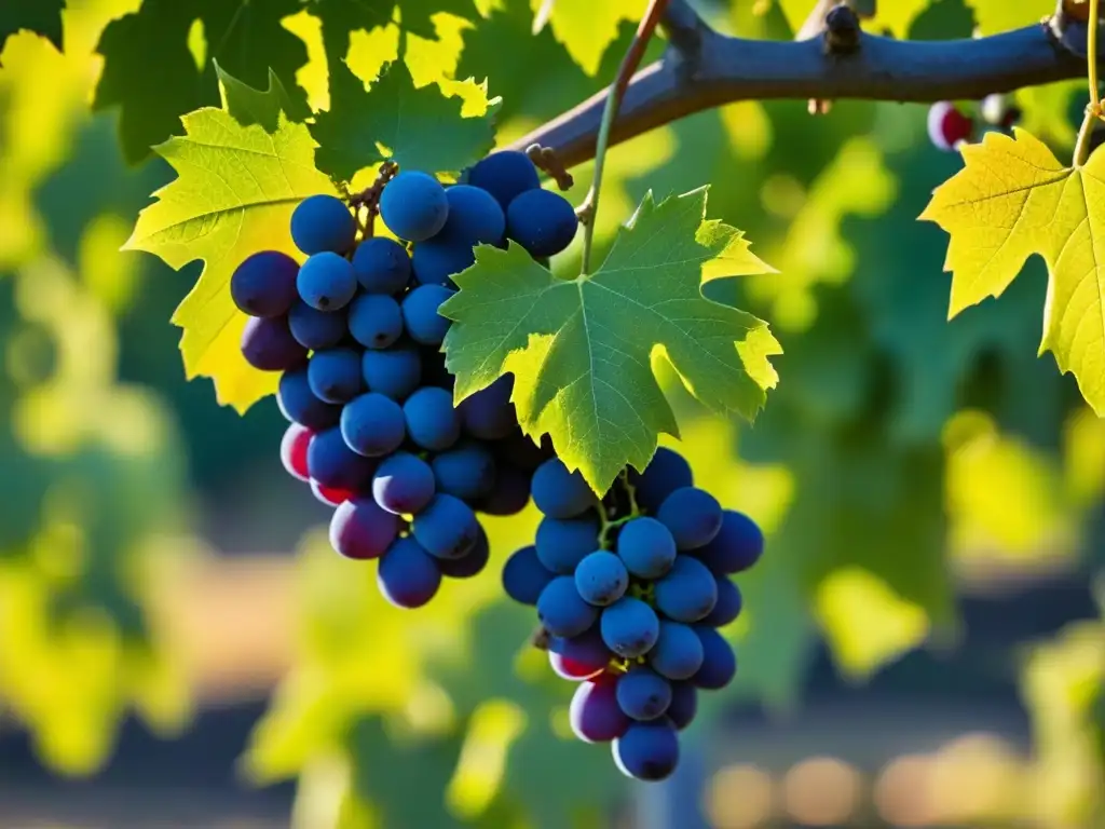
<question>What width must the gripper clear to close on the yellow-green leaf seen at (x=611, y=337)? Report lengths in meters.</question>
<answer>0.068</answer>
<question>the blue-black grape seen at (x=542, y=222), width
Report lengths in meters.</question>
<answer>0.016</answer>
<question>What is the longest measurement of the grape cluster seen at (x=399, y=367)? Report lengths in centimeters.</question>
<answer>9.8</answer>
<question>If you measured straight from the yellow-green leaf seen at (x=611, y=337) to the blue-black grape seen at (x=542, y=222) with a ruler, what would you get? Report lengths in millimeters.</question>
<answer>37</answer>
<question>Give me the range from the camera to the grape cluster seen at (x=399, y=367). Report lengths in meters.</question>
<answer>0.488</answer>
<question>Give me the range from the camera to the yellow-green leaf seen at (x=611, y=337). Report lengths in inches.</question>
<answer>18.3</answer>
